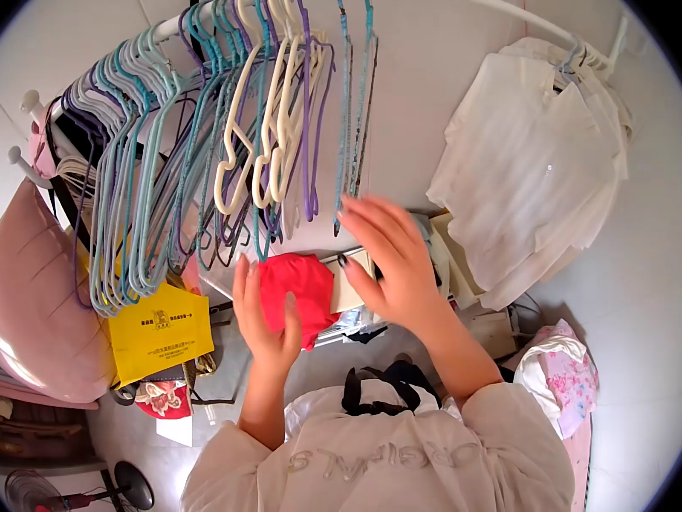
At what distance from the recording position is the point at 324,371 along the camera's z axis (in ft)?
4.196

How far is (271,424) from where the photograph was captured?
0.289 metres

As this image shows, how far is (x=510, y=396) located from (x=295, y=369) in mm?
1179

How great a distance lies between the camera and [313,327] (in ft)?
3.157

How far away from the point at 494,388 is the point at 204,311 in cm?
49.6

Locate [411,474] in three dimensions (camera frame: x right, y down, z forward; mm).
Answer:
(65, 187, 161)

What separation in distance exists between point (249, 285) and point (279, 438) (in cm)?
24.7

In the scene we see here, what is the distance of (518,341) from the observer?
106.8cm

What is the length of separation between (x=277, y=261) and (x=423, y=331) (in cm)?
85.0

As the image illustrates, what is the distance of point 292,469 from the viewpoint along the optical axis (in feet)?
0.589

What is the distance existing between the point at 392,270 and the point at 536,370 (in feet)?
2.653

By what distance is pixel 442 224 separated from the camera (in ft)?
3.665

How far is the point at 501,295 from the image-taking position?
2.409 feet

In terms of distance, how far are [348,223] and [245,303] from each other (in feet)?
0.400

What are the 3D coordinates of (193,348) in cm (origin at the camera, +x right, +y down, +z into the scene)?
(-25.3, 15.8, 37.9)

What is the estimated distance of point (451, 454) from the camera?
0.182 meters

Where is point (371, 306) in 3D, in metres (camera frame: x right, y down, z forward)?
(0.027, 0.043, 0.223)

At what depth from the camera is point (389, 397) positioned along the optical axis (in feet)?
1.369
